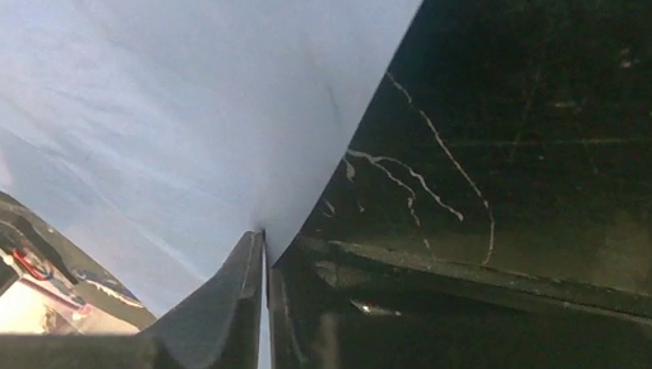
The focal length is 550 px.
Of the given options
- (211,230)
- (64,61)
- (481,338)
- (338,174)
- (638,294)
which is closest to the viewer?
(481,338)

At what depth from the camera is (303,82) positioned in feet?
0.308

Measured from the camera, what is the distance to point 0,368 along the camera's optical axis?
0.031m

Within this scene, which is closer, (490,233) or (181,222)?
(490,233)

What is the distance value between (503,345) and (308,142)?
0.076 meters

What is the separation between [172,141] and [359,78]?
2.72 inches

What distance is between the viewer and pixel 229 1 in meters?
0.089

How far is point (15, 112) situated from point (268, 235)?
0.382ft

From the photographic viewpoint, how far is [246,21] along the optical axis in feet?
0.295

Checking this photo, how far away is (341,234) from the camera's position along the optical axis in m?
0.127

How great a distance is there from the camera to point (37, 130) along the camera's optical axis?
0.193 meters

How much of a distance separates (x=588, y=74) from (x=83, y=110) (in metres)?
0.135

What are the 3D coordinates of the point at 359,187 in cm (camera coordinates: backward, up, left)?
(-10.9, 0.0, -0.6)

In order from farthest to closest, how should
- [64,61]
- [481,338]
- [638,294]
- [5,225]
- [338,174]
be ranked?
1. [5,225]
2. [64,61]
3. [338,174]
4. [638,294]
5. [481,338]

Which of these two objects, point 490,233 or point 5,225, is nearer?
point 490,233

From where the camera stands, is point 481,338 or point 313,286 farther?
point 313,286

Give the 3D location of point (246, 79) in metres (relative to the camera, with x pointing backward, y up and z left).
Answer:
(-0.102, 0.020, 0.015)

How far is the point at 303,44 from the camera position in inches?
3.43

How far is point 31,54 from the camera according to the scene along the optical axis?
0.483 feet

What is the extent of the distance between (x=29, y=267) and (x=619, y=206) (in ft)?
1.566

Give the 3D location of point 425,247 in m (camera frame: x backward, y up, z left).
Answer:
(-0.111, -0.012, -0.019)

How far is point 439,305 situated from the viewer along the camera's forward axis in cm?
12.5
